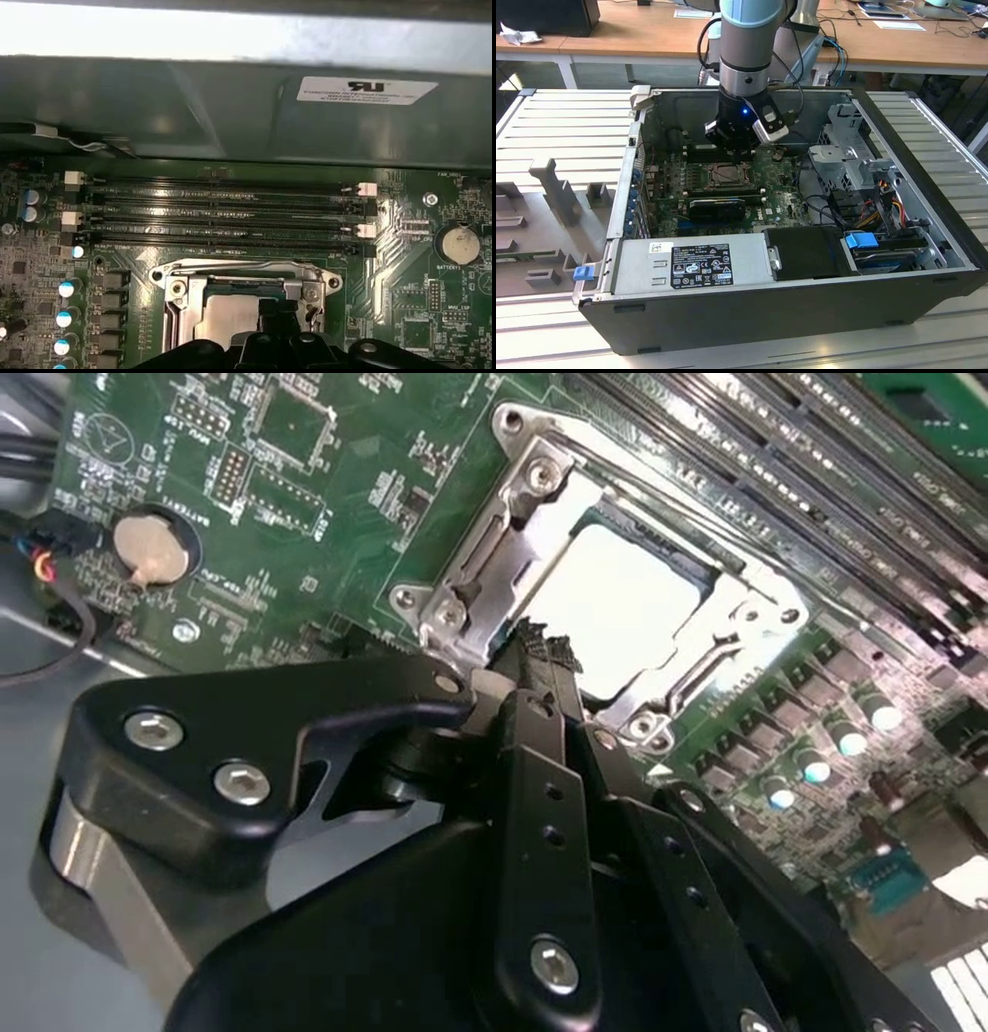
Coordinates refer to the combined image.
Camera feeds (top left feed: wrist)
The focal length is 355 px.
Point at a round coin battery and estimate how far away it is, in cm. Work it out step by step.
Pixel: (461, 244)
Endpoints: (452, 263), (462, 224)
Size in pixels = √((462 - 452)² + (263 - 224)²) = 40 px
True size ≈ 2.1 cm
Depth = focal length × true size / size in pixels = 355 × 2.1 / 40 = 18.6 cm
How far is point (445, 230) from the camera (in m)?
0.19
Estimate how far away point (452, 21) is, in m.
0.04
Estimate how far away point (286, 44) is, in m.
0.04
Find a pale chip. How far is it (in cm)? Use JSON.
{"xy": [226, 322], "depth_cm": 17.9}
